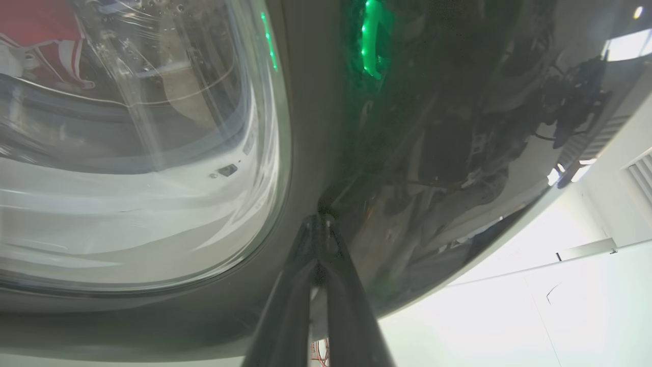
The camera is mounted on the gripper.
(1) What is the depth value of the spot at pixel [479, 315]?
Solution: Looks like 1.38 metres.
(2) Checking: how far is the spot at pixel [577, 317] from the spot at pixel [514, 306]?
Solution: About 0.29 metres apart.
(3) Next, the distance between the spot at pixel [501, 294] and the spot at pixel [490, 302].
Solution: About 0.08 metres.
(4) Is the spot at pixel [577, 317] at less than 0.54 metres from the camera? True or false?
Solution: false
(5) How far does the camera sit from the spot at pixel [514, 306]?
Solution: About 1.35 metres.
(6) Estimate the true distance between the spot at pixel [479, 315] and the spot at pixel [527, 339].
Solution: Roughly 0.25 metres.
(7) I want to know how far the spot at pixel [501, 294] is from the camera.
Solution: 1.39 metres or so.
